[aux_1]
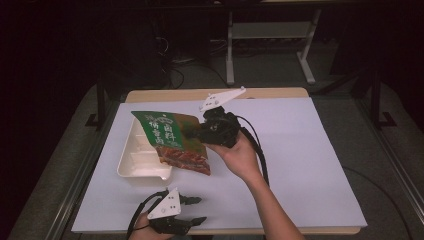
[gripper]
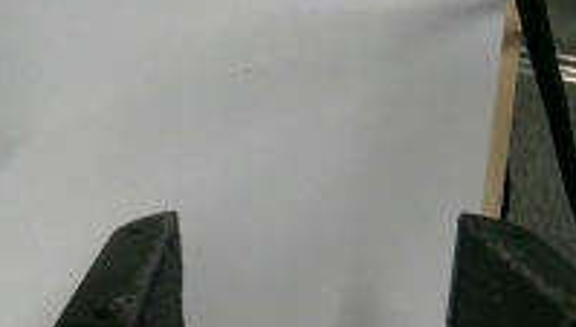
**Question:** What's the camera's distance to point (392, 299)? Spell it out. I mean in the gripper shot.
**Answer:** seventeen centimetres

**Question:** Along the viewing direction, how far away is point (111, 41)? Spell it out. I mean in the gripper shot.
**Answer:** twenty-five centimetres

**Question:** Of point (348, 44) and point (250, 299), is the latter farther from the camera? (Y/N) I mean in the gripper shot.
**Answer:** N

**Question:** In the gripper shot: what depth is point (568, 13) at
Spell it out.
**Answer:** one hundred forty-six centimetres

